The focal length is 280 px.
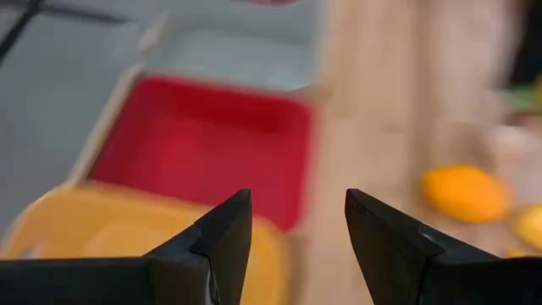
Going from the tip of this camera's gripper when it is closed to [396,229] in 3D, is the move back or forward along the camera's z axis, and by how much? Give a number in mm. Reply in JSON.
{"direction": "back", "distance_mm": 39}

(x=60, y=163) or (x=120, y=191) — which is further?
(x=60, y=163)

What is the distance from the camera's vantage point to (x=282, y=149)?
0.317m

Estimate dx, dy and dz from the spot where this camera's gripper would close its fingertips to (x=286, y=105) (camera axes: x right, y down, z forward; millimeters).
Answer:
(3, -69, 163)

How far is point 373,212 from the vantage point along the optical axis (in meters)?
0.083

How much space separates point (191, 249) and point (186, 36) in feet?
1.222

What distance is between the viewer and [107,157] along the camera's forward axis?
10.47 inches

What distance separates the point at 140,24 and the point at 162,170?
22.1cm

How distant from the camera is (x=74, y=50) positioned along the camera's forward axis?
36.8cm

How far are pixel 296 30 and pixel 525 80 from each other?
0.260m

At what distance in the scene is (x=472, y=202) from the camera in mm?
255

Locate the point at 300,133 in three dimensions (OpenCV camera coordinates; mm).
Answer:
(30, -25, 310)

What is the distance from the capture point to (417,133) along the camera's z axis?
0.330 m

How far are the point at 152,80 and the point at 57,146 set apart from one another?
0.503 ft

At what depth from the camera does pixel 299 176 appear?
0.305 m

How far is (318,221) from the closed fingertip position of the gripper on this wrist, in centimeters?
18.9

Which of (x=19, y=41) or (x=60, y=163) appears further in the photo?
(x=19, y=41)

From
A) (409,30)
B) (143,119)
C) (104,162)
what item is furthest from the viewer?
(409,30)

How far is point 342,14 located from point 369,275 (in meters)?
0.404

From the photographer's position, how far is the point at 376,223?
3.12 inches

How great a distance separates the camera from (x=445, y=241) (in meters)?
0.064

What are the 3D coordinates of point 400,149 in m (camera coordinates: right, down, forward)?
(0.148, -0.007, 0.321)

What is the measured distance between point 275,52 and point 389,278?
13.41 inches

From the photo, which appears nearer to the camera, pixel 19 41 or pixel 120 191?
pixel 120 191

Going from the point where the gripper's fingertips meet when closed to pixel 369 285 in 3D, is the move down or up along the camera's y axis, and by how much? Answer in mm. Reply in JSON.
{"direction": "down", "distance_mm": 22}

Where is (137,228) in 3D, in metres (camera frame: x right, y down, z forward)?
(-0.137, 0.073, 0.274)

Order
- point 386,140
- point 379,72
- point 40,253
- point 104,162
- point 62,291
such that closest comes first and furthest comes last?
point 62,291 < point 40,253 < point 104,162 < point 386,140 < point 379,72
